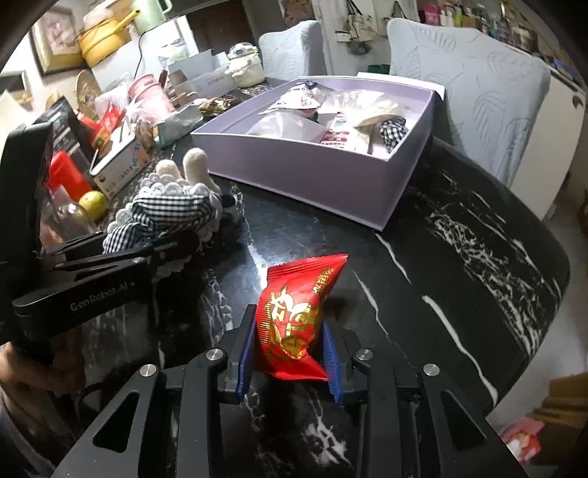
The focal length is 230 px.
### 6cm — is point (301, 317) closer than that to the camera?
no

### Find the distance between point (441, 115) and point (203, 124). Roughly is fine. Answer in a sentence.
They're about 54cm apart.

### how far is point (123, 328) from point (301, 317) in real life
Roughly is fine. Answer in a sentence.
It comes to 17cm.

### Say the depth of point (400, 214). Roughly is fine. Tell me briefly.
16cm.

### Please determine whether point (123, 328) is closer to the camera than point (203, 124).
yes

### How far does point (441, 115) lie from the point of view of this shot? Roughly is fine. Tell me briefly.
Estimated at 36cm.

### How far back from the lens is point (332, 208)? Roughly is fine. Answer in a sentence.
The camera is 18cm from point (332, 208).

